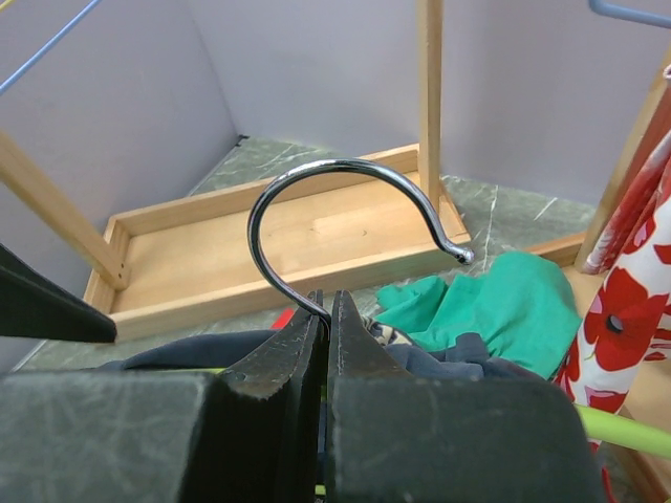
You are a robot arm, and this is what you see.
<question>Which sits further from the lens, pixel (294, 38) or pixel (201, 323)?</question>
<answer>pixel (294, 38)</answer>
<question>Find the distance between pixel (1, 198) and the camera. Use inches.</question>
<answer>22.5</answer>
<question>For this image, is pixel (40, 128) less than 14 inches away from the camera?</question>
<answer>nope</answer>
